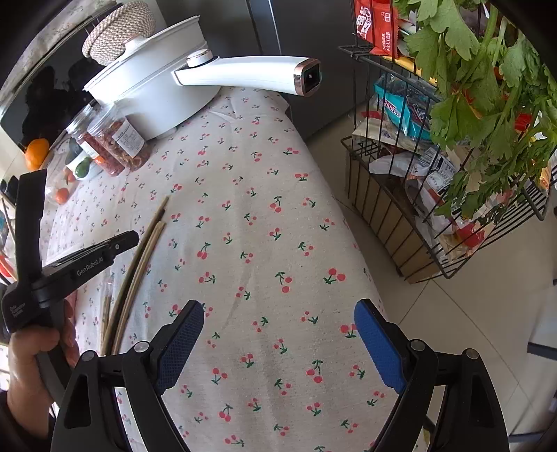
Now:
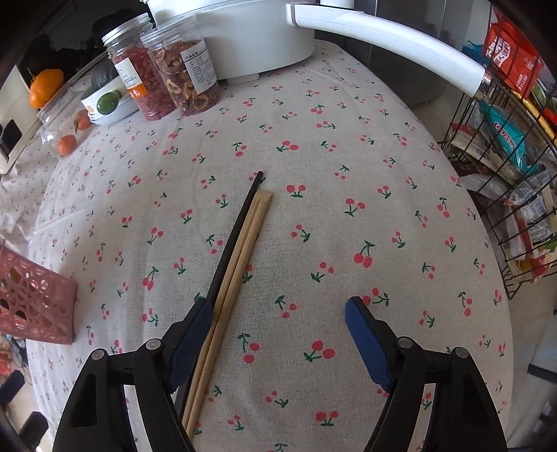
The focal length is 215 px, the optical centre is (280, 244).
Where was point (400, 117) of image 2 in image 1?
[267, 134]
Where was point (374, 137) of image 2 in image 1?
[233, 163]
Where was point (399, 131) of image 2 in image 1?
[258, 149]
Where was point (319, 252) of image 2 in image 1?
[179, 253]
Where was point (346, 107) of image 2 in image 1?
[223, 142]
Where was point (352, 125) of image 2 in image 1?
[221, 158]
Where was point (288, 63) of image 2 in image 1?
[192, 113]
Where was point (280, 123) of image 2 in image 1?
[177, 170]
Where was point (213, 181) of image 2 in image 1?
[139, 218]
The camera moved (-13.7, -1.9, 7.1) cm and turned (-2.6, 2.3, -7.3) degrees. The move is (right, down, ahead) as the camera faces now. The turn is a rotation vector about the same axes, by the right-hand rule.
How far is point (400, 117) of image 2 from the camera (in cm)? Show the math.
Match in image 1: (267, 134)
Lens distortion: too large to triangulate
Depth ≈ 17.5 cm
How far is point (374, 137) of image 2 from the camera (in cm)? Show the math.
Match in image 1: (233, 163)
Lens distortion: too large to triangulate
Depth ≈ 16.4 cm
